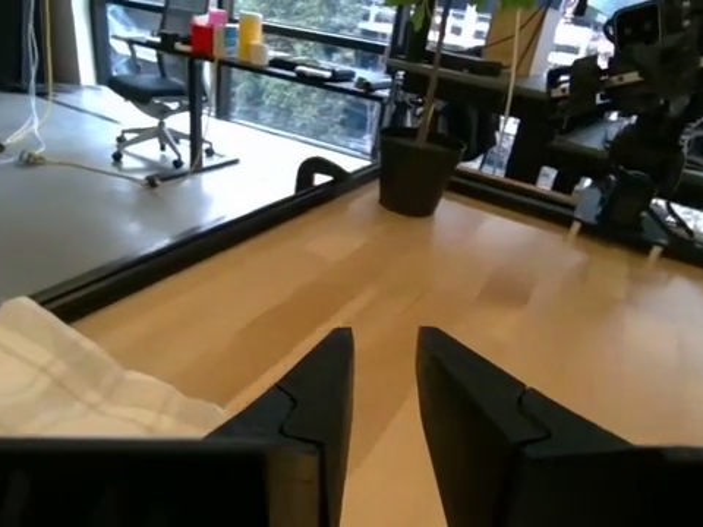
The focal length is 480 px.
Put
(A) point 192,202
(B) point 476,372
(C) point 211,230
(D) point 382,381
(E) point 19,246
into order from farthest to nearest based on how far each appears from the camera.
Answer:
(A) point 192,202
(E) point 19,246
(C) point 211,230
(D) point 382,381
(B) point 476,372

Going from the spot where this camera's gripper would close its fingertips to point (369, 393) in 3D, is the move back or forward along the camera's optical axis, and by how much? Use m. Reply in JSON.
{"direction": "forward", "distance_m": 0.229}

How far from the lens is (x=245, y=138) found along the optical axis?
4063mm

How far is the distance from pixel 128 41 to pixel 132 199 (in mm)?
975

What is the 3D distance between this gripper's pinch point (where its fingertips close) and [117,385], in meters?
0.214

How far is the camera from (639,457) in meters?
0.039

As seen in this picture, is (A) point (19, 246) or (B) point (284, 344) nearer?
(B) point (284, 344)

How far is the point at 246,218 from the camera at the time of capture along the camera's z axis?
0.528 metres

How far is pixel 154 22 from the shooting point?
167.77 inches

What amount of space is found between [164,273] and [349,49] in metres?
3.369

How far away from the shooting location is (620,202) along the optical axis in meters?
0.672

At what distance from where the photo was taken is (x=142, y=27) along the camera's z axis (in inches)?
170.70

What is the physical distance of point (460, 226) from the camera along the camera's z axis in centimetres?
65.8

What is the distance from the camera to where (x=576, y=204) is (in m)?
0.753

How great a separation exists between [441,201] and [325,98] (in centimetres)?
320.5

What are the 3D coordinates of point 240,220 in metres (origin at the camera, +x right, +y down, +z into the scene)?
(-0.123, -0.048, 0.525)

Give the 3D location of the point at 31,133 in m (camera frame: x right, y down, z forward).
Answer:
(-2.348, -0.951, 3.415)

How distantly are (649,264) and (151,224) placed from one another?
2325 mm

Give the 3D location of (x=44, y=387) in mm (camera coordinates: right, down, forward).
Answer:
(-162, 65, 245)

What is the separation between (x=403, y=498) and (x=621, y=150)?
22.76 inches

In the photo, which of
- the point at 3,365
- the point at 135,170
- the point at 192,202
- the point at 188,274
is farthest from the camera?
the point at 135,170

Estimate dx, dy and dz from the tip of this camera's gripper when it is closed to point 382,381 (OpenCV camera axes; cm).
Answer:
(1.5, 6.7, 24.3)

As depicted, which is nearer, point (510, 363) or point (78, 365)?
point (78, 365)

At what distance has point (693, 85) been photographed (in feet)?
1.550

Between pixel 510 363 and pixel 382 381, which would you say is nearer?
pixel 382 381

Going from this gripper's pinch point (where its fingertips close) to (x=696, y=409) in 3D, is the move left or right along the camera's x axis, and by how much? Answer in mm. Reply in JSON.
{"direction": "right", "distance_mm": 268}

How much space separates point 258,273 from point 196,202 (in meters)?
2.491
